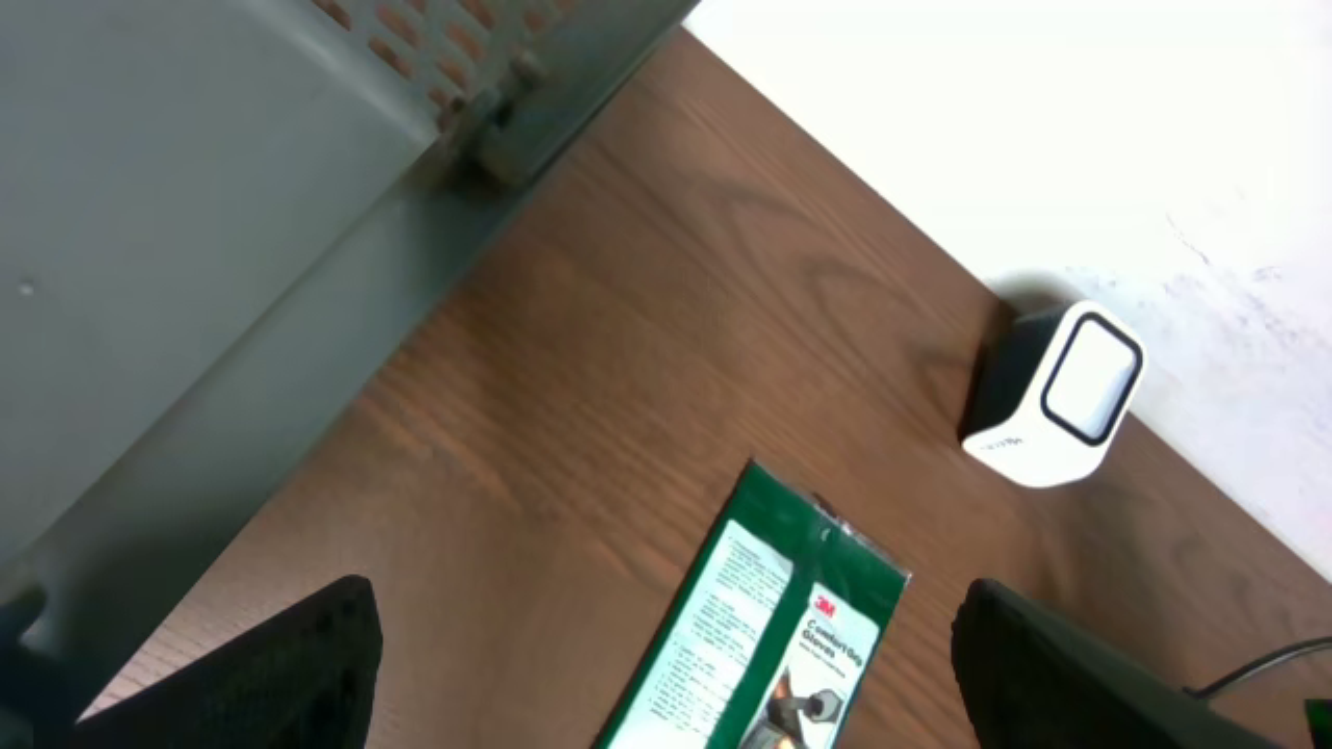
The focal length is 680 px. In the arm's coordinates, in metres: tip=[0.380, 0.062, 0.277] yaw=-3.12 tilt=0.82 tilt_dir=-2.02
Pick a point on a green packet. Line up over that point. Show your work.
Green packet: pixel (764, 641)
Spot straight below the gripper: (421, 567)
Gap right in the image ≈ 0.198 m
Gap up in the image ≈ -0.042 m
Image right, in the arm's axes = (cos(yaw), sin(yaw)) = (cos(-3.12), sin(-3.12)) = (-1.000, -0.022)
Image up, in the arm's axes = (-sin(yaw), cos(yaw)) = (0.022, -1.000)
Move = gap right × image right + gap up × image up = 0.198 × (-1.000, -0.022) + (-0.042) × (0.022, -1.000) = (-0.199, 0.038) m
Target = tip + move = (0.380, 0.062) + (-0.199, 0.038) = (0.181, 0.100) m
Length of the move = √((-0.199)² + 0.038²) = 0.203 m
Lined up before the move (within 0.02 m)? 0.203 ≥ 0.02, so no
